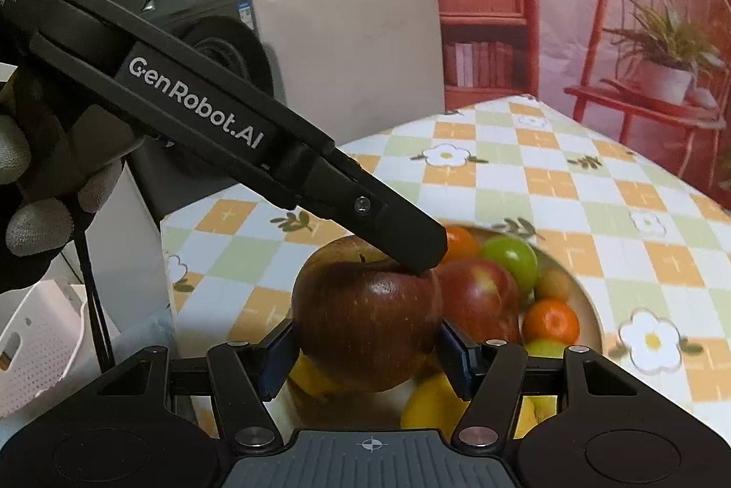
> Which is horizontally closer to the right edge of the image, the green fruit near 512,253 or the red apple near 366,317?
A) the green fruit
B) the red apple
A) the green fruit
> Where would the green fruit near 512,253 land, top or bottom, once the image is given a quarter-turn counterclockwise?
A) bottom
B) top
B) top
> Suppose the red apple were placed in the green fruit near 512,253's spot. Would it appear smaller in the camera image than it does now?
A) yes
B) no
A) yes
